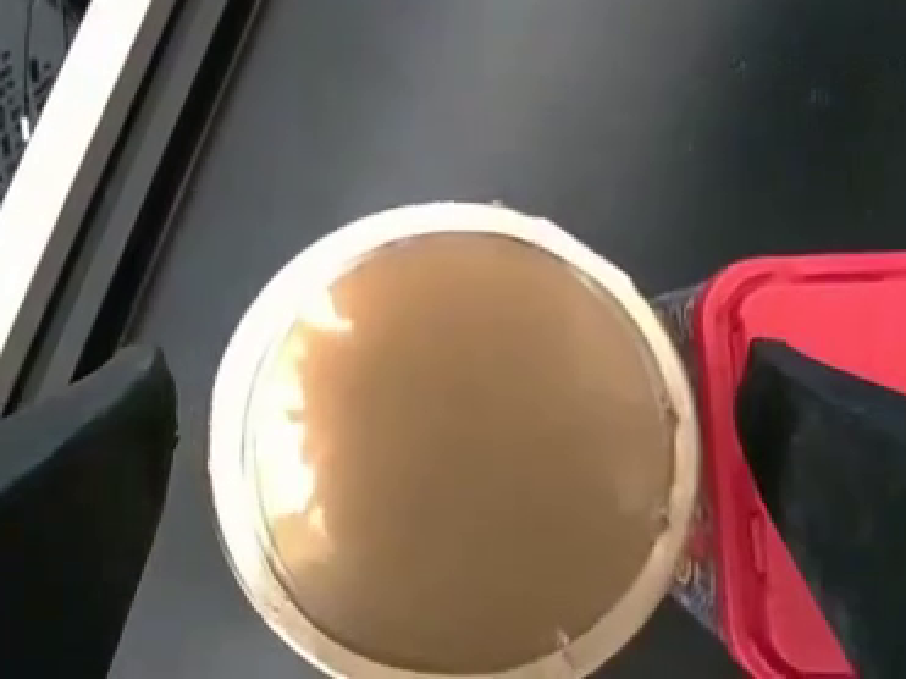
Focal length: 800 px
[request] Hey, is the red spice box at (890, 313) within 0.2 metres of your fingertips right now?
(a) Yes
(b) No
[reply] (a)
